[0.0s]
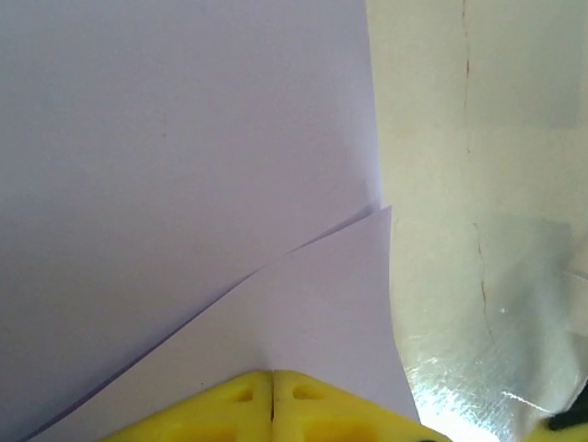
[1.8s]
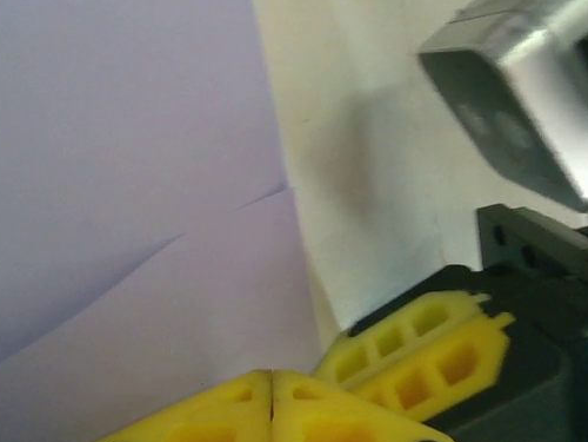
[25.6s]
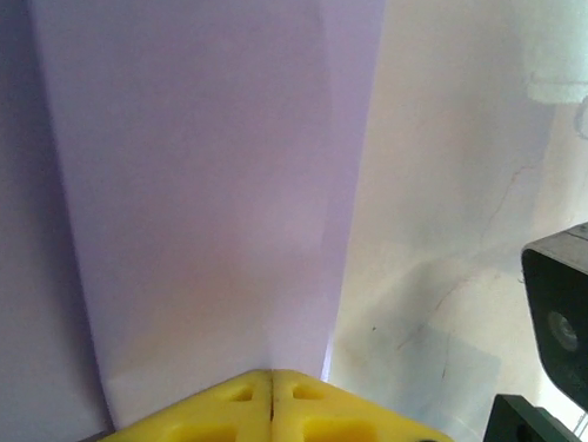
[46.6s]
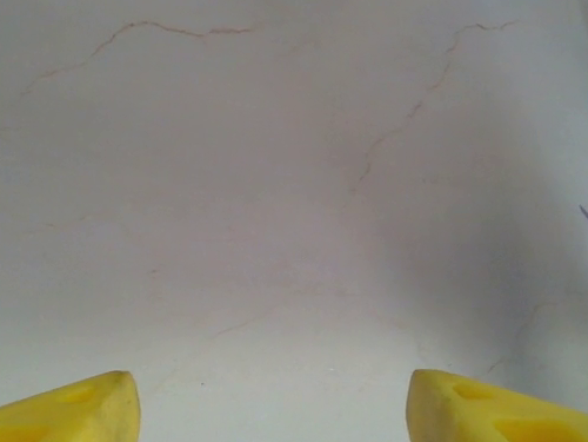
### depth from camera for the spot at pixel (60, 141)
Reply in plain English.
The camera is 0.215 meters from the spot at pixel (60, 141).

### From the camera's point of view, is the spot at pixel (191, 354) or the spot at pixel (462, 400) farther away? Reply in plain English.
Probably the spot at pixel (191, 354).

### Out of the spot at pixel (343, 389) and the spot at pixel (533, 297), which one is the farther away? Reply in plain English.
The spot at pixel (533, 297) lies farther out.

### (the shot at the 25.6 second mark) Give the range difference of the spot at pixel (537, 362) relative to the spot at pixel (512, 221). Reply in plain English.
It's 0.092 meters farther away.

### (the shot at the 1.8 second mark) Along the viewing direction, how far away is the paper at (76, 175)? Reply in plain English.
The paper at (76, 175) sits about 0.079 meters away.

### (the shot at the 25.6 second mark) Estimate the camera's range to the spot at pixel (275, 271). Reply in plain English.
Roughly 0.089 meters from the viewpoint.

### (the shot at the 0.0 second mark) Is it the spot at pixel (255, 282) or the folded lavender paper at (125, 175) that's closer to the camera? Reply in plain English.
The folded lavender paper at (125, 175) sits closer.

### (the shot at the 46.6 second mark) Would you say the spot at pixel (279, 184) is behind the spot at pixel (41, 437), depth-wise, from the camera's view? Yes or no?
Yes.

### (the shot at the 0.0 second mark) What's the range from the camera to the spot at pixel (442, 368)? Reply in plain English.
Looks like 0.150 meters.

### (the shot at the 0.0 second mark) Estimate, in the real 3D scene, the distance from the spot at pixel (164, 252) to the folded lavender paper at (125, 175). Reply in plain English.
0.014 meters

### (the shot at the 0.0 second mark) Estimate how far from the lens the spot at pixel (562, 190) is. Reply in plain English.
0.203 meters from the camera.

